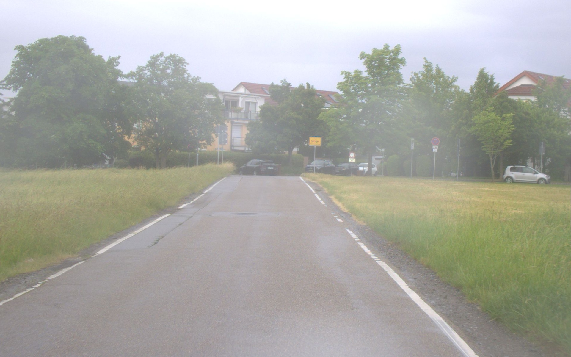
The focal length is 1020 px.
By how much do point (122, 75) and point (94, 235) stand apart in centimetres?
6065

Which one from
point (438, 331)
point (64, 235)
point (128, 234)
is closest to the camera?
point (438, 331)

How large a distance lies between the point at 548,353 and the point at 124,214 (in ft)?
45.9

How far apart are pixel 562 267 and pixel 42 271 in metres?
7.17

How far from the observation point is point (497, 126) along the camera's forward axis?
239ft

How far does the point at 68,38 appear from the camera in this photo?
77.2 meters

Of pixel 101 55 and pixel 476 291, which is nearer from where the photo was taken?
pixel 476 291

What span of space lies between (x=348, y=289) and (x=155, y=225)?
11.2 metres

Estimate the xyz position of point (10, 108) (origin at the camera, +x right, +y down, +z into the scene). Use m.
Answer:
(-19.31, -4.68, 72.15)

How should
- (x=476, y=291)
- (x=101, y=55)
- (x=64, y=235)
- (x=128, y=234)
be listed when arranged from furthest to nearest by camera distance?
(x=101, y=55) > (x=128, y=234) > (x=64, y=235) > (x=476, y=291)

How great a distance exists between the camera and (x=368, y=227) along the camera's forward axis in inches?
907

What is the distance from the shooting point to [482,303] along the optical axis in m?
11.3

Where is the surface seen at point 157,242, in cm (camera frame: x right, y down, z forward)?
(-230, 121, 1855)

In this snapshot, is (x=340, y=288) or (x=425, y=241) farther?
(x=425, y=241)

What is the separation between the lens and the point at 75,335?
28.9ft

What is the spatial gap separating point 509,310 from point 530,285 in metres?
0.44

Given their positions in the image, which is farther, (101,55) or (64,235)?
(101,55)

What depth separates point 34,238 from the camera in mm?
15873

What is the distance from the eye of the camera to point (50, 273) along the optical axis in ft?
47.0

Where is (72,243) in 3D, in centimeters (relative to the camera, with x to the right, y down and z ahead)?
(-360, 116, 1742)

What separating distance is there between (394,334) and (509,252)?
4.92 m

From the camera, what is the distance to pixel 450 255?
14.7 m

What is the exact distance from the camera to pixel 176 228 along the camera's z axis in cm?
2196
